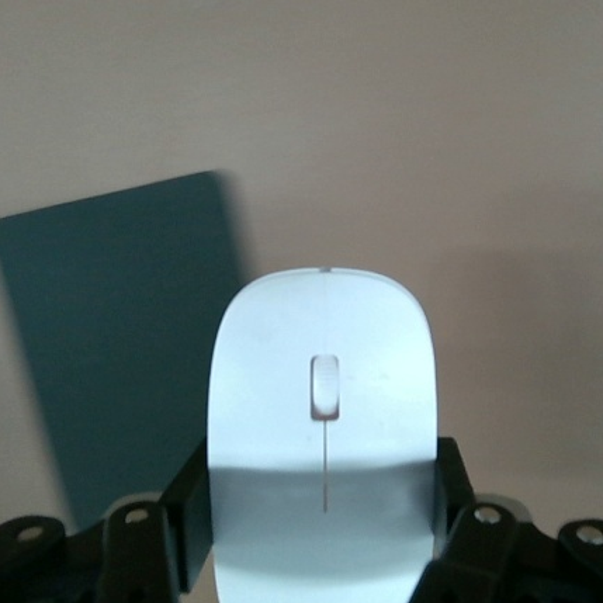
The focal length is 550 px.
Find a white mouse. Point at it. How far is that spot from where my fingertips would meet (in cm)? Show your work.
Where the fingertips would meet: pixel (327, 481), depth ≈ 16.4 cm
White mouse: pixel (323, 428), depth ≈ 12.9 cm
Ahead = object depth - fingertip depth = 12.9 - 16.4 = -3.5 cm
Right of the fingertips ≈ 0.1 cm
Down from the fingertips ≈ -2.6 cm
Total distance = √(ahead² + right² + down²) = √((-3.5)² + 0.1² + (-2.6)²) = 4.4 cm
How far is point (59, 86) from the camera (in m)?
0.290
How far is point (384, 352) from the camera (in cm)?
13.1
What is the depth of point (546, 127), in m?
0.245
